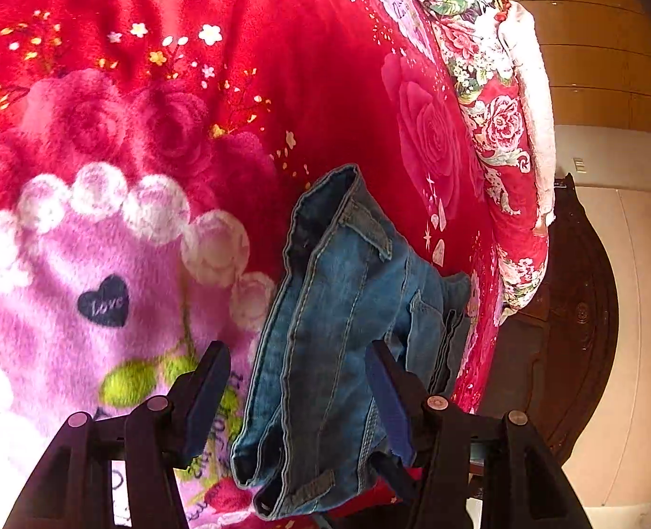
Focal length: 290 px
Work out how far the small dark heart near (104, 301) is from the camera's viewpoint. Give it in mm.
Roughly 77 mm from the viewpoint.

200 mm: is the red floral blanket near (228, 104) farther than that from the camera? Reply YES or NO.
NO

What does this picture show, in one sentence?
A two-jawed black gripper is held over a folded blue denim garment lying on a bright red and pink floral blanket.

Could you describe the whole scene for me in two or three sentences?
A folded piece of blue denim clothing with visible stitching lies on a plush red and pink blanket printed with roses and a small heart. The dark jaws of a gripper reach in from the bottom edge. The view is tilted sideways, with more floral bedding, a dark carved wooden headboard and a pale wall on the right.

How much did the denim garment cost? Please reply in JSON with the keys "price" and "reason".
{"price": null, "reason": "The photo shows no price tag or receipt, so I can't tell what the denim garment cost."}

